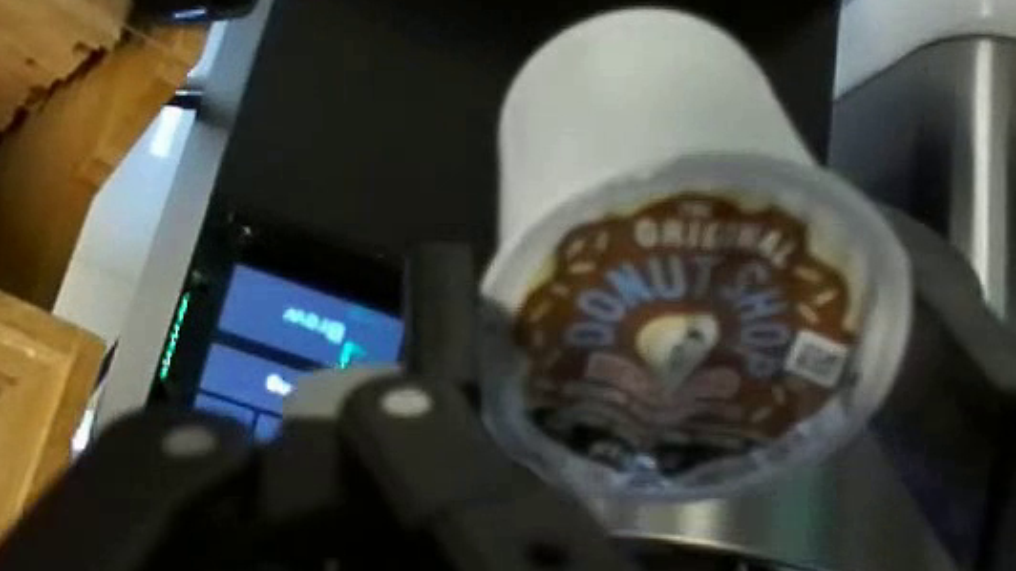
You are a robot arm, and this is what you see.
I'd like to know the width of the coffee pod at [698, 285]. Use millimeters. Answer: 43 millimeters
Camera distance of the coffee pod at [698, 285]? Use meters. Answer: 0.150 meters
